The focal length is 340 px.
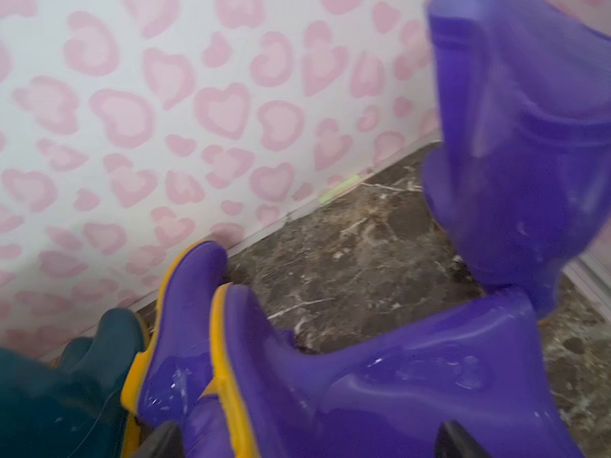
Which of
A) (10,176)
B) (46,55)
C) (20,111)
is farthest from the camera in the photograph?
(10,176)

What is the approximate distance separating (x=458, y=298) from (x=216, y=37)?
0.392 meters

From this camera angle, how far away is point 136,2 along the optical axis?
35.9 centimetres

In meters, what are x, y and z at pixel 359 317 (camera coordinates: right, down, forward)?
(0.068, 0.104, 0.424)

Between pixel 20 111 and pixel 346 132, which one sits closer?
pixel 20 111

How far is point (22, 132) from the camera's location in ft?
1.333

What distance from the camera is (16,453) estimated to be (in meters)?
0.335

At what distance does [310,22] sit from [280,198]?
245mm

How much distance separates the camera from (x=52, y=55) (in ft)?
1.210

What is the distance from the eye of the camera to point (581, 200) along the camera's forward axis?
0.582 ft

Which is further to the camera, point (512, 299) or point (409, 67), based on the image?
point (409, 67)

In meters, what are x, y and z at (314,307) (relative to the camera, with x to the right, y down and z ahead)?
(0.012, 0.100, 0.456)

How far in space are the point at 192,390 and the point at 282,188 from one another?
30.4 centimetres

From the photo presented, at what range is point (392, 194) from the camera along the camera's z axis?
0.508 meters

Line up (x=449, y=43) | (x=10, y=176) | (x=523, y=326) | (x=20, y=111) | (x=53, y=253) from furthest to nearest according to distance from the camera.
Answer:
(x=53, y=253)
(x=10, y=176)
(x=20, y=111)
(x=523, y=326)
(x=449, y=43)

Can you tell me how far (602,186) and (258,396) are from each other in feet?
0.795

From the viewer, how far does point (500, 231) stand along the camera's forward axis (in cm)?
25.5

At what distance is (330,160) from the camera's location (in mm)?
551

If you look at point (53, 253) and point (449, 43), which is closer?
point (449, 43)

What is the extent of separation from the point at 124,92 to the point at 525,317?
470mm

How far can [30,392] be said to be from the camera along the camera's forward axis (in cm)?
36.4

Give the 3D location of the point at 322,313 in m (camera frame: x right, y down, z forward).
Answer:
(0.022, 0.105, 0.447)

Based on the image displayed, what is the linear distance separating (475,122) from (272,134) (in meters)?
0.311
